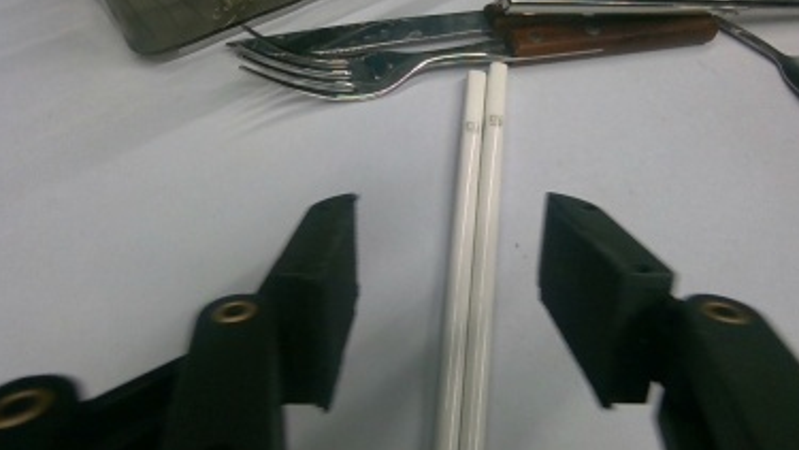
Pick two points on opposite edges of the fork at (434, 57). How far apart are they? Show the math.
Physical size ≈ 19.9 cm
Opposite edges: (242, 68), (700, 43)
Size in the image = √((700 - 242)² + (68 - 43)²) = 459 px
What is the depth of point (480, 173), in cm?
16.4
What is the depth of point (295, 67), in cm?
17.8
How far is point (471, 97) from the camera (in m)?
0.18
